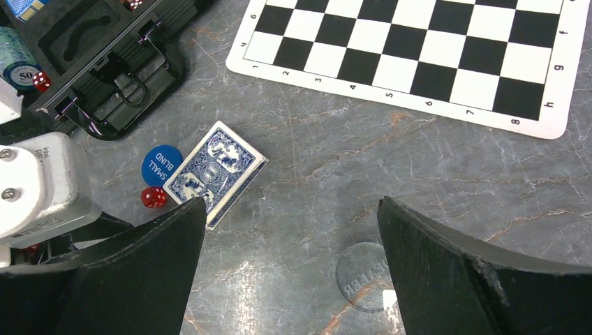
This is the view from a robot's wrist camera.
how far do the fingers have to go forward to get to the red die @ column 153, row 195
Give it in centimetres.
It's 9.1 centimetres.
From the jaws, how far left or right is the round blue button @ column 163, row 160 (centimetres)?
That's 14.1 centimetres left.
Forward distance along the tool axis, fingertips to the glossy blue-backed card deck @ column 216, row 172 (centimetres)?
10.2 centimetres or so.
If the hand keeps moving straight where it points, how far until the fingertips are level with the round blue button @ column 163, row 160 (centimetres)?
About 13.3 centimetres along the axis.
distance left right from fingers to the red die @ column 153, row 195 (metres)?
Looks like 0.142 metres left.
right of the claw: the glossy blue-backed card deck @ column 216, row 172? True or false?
false
